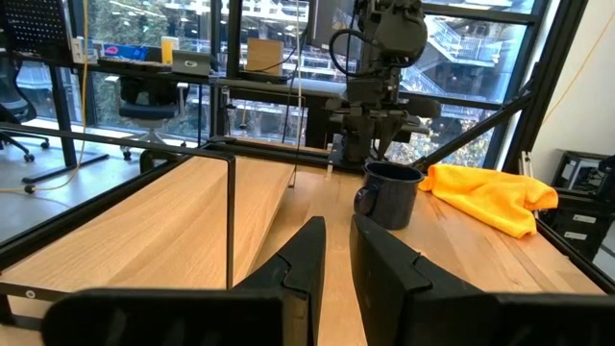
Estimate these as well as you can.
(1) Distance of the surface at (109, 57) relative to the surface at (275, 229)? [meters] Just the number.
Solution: 2.19
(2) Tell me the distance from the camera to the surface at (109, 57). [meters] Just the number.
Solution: 2.03
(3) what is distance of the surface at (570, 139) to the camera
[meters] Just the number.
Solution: 3.04
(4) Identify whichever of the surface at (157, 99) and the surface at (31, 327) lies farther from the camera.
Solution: surface at (157, 99)
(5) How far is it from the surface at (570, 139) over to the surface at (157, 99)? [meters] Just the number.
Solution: 4.19
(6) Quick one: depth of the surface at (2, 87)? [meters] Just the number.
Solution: 2.39
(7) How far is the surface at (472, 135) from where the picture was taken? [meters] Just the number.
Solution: 0.70
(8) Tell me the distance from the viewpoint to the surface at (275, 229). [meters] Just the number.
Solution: 0.47
